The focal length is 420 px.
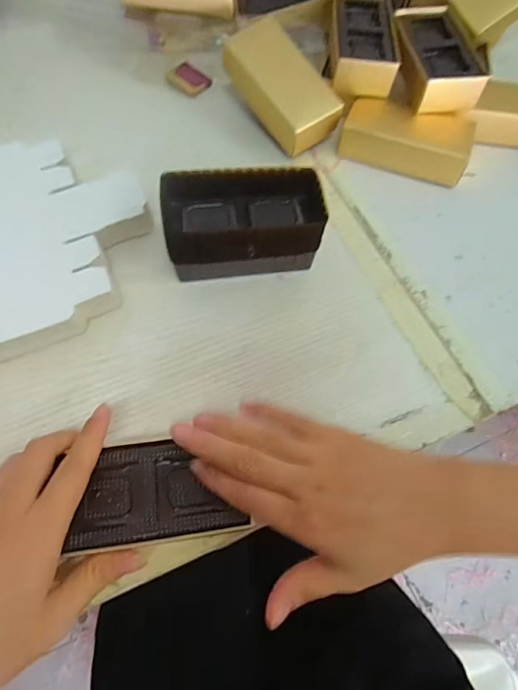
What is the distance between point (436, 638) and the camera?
1.517 ft

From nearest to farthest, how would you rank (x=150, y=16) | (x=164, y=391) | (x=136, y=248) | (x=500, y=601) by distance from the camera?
(x=164, y=391) → (x=136, y=248) → (x=150, y=16) → (x=500, y=601)

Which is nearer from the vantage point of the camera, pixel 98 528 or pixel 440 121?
pixel 98 528

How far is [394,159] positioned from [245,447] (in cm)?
31.1

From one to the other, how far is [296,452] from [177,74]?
1.350 feet

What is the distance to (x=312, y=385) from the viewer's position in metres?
0.300

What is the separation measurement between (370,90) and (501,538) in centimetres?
37.4

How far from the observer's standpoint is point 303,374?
0.304m

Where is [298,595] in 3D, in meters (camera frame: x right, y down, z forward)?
(0.021, 0.132, 0.222)

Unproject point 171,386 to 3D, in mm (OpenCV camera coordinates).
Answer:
(-62, 29, 297)

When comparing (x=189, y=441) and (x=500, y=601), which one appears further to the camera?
(x=500, y=601)

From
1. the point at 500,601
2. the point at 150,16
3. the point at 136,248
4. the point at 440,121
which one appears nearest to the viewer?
the point at 136,248

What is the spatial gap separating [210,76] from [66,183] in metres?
0.209

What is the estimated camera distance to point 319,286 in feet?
1.100

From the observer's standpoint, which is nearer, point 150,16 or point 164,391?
point 164,391

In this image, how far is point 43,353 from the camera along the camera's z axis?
30.1 cm

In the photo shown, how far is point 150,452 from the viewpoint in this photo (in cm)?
24.8

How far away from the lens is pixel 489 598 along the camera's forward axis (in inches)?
34.49

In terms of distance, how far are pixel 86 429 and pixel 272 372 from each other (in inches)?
5.06

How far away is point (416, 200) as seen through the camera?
382 mm

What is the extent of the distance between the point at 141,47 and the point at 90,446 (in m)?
0.446

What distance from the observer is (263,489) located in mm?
220

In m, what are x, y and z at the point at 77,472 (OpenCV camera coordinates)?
(-0.099, 0.070, 0.229)
